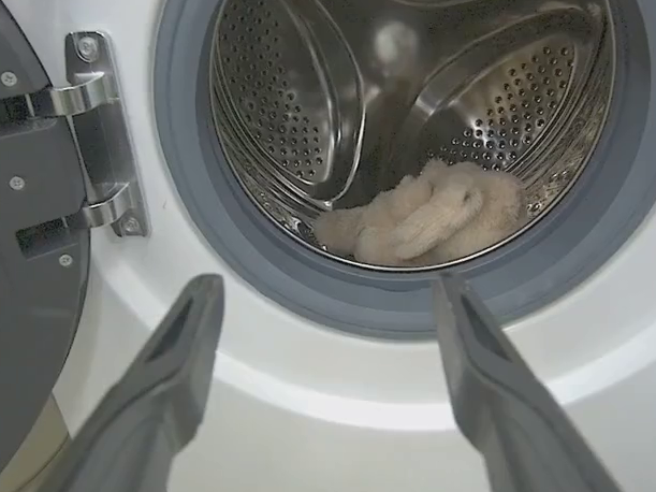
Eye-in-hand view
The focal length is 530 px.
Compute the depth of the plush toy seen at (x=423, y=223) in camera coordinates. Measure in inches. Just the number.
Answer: 19.4
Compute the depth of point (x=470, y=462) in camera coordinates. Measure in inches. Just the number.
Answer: 17.8
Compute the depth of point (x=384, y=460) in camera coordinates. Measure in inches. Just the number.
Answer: 18.0
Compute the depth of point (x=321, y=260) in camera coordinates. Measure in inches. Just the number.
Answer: 18.9
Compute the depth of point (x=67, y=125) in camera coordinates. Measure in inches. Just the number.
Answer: 12.8
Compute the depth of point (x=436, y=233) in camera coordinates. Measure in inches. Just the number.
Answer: 19.3
